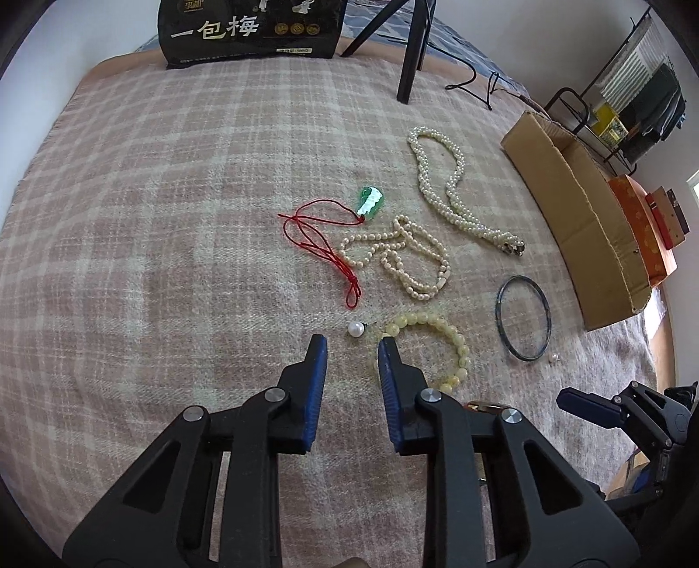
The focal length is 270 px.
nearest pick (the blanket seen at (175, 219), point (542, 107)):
the blanket seen at (175, 219)
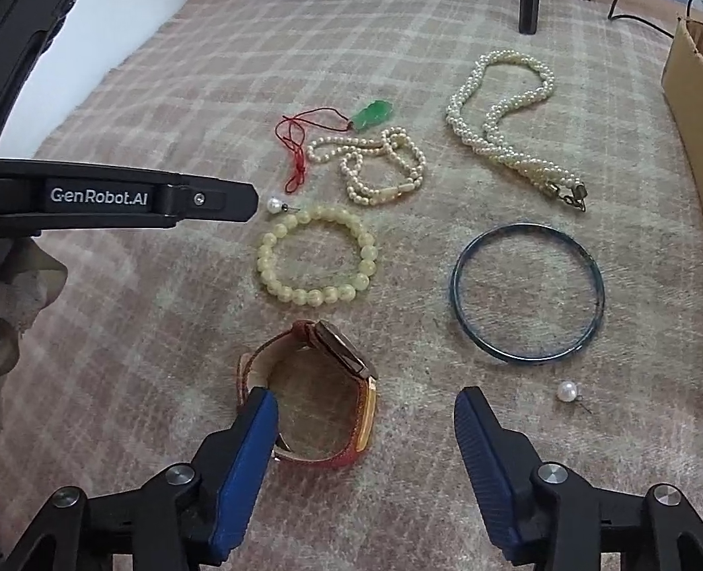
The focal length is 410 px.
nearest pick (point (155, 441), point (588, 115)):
point (155, 441)
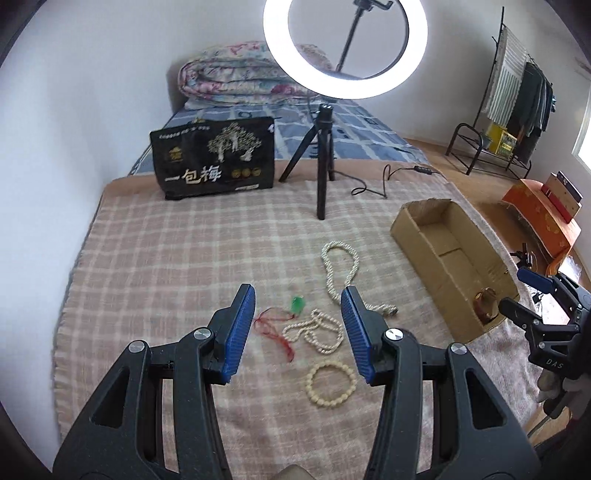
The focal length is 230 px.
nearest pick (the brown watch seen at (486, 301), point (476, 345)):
point (476, 345)
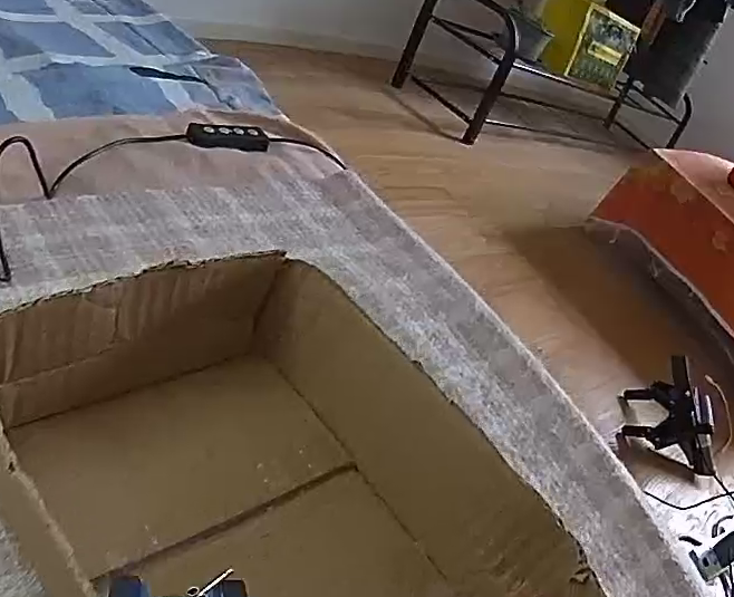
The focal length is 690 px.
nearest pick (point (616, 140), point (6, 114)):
point (6, 114)
